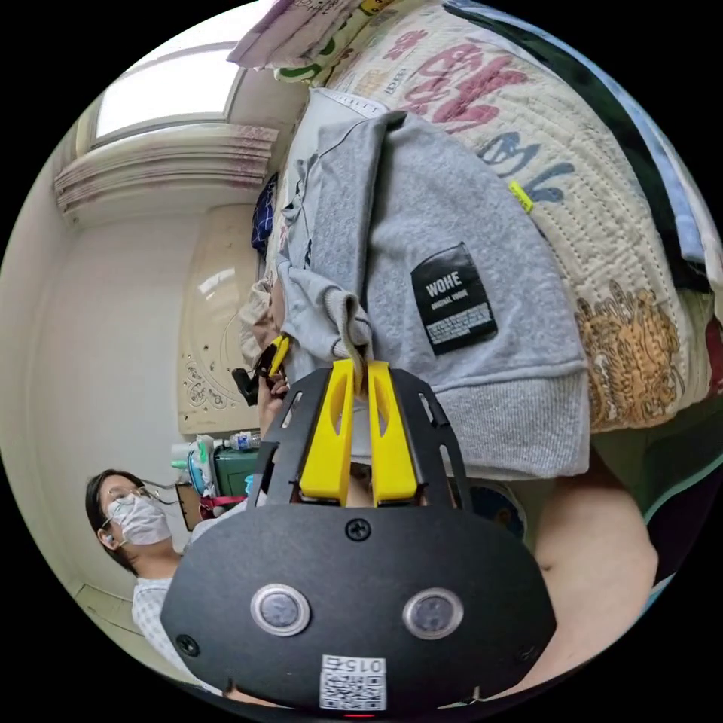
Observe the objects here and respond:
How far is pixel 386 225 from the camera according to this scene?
0.271 meters

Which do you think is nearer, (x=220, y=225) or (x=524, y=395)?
(x=524, y=395)

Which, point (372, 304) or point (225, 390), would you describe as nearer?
point (372, 304)

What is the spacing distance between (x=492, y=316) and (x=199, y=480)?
178.8 centimetres

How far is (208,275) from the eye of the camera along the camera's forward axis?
1737 millimetres

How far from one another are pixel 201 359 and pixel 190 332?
305 mm

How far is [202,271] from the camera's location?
5.661ft

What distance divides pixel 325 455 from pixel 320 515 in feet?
0.079

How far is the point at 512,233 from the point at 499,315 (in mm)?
74

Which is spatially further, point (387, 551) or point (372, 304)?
point (372, 304)

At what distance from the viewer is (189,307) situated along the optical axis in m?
1.619

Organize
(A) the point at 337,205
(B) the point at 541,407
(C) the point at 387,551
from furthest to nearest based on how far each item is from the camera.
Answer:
1. (A) the point at 337,205
2. (B) the point at 541,407
3. (C) the point at 387,551

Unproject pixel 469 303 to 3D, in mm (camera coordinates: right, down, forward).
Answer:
(105, -59, 179)

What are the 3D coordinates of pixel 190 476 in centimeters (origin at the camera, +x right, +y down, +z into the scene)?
(-122.0, 80.3, 112.6)

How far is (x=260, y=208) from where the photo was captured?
5.572 ft

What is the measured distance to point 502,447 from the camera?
15.4 cm

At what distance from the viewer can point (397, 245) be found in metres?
0.250

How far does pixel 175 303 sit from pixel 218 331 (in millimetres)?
629

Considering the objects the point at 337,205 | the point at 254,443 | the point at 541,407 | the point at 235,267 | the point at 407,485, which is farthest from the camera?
the point at 235,267

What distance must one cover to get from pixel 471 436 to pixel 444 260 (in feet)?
0.585

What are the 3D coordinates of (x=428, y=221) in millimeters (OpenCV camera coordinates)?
(83, -170, 211)

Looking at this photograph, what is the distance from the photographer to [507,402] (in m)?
0.148

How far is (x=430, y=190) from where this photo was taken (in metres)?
0.198
